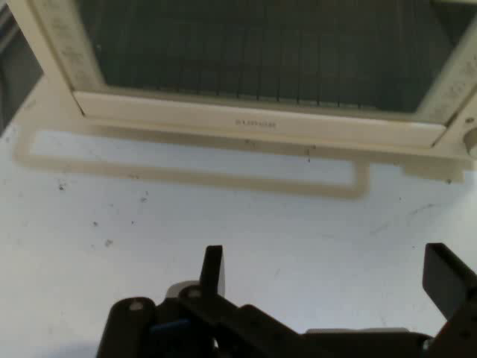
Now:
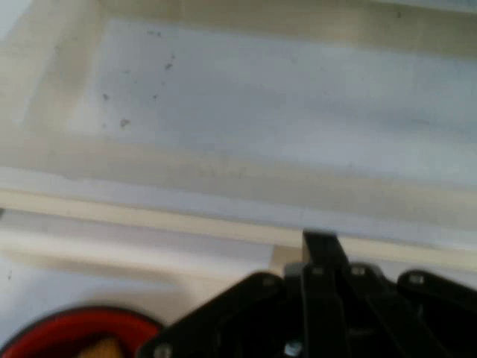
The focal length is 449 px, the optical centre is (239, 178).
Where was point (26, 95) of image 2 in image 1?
[32, 219]
